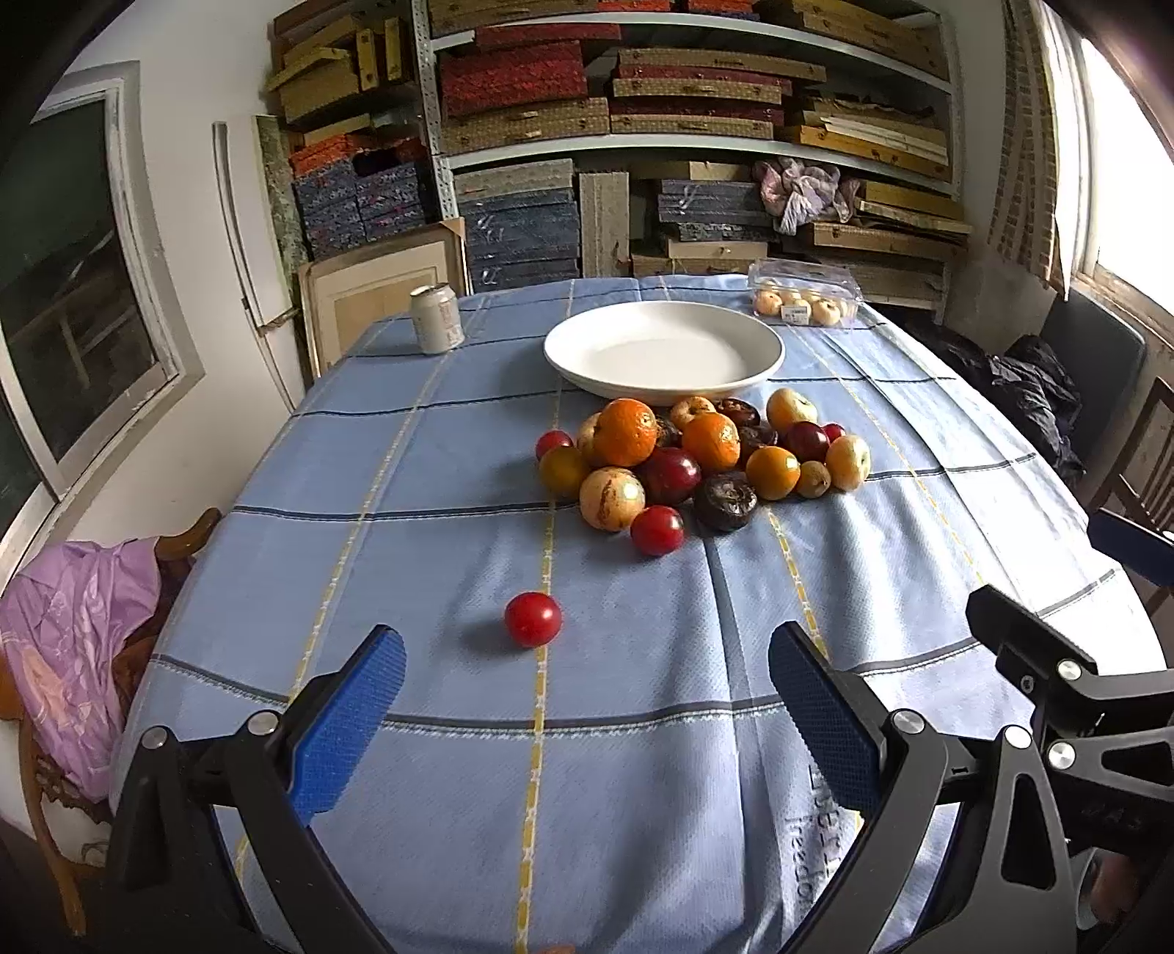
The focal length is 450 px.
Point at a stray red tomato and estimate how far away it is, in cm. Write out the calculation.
Position in the image: (532, 614)
Edge pixels: (520, 593), (545, 643)
Apparent size = sqrt((545 - 520)^2 + (643 - 593)^2) = 56 px
True size: about 3.0 cm
Depth = focal length * true size / apparent size = 450 * 3.0 / 56 = 24.1 cm
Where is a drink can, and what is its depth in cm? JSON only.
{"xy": [434, 303], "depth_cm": 51.9}
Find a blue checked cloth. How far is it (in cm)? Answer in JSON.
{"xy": [687, 823], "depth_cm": 16.2}
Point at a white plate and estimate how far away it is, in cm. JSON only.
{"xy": [654, 352], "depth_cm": 49.3}
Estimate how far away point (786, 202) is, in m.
1.108
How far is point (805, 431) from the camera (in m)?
0.322
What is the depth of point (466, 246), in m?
1.333
